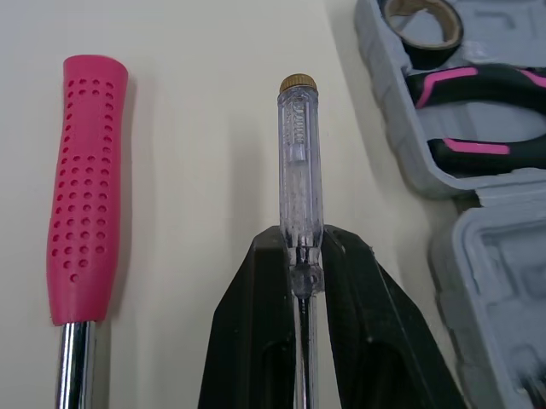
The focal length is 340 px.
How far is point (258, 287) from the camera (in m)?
0.069
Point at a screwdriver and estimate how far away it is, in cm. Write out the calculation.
Location: (84, 221)
Edge pixels: (49, 229), (119, 235)
Span in the image = sqrt((119 - 49)^2 + (235 - 229)^2) = 70 px
True span ≈ 2.3 cm
Depth = focal length * true span / span in the image = 340 * 2.3 / 70 = 11.2 cm
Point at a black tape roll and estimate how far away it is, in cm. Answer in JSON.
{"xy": [425, 55], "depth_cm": 16.2}
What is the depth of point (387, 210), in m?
0.141
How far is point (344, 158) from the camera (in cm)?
14.9
